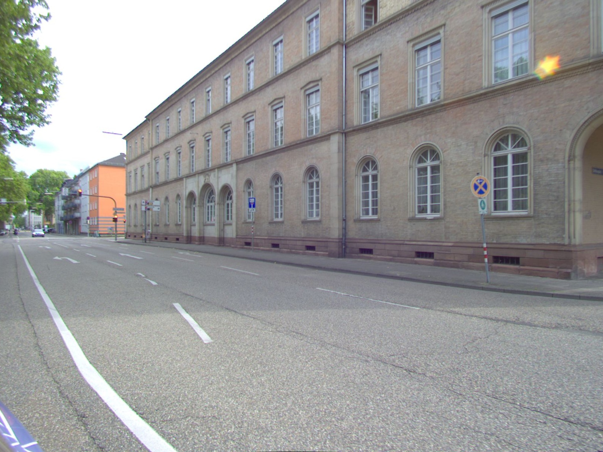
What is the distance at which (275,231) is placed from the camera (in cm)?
2217

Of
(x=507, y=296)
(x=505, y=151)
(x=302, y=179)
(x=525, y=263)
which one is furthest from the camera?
(x=302, y=179)

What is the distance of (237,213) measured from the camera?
25.9 metres

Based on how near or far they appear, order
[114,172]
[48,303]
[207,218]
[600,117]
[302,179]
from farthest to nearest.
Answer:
1. [114,172]
2. [207,218]
3. [302,179]
4. [600,117]
5. [48,303]

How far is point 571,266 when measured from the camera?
35.3 feet

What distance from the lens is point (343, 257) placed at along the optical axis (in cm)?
1782

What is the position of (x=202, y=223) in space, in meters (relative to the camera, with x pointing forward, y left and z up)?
(31.06, 8.22, 0.22)

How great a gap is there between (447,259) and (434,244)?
724 millimetres

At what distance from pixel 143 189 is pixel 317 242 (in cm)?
3283

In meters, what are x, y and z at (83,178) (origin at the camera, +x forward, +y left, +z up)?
(76.50, 44.64, 9.52)

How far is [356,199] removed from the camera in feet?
57.3

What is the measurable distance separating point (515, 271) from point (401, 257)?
4.38 m

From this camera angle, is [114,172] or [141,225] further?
[114,172]

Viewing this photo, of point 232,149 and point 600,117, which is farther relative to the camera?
point 232,149

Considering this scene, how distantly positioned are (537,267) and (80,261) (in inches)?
744

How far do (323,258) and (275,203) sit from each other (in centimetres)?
591

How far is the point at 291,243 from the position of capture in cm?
2069

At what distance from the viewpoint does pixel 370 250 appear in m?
17.3

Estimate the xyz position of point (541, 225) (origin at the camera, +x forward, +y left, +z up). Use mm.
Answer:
(11440, -7234, 26)

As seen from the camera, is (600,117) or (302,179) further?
(302,179)

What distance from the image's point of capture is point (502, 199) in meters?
12.8

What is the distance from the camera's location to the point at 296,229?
67.2ft

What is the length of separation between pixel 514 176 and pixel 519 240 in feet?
6.69
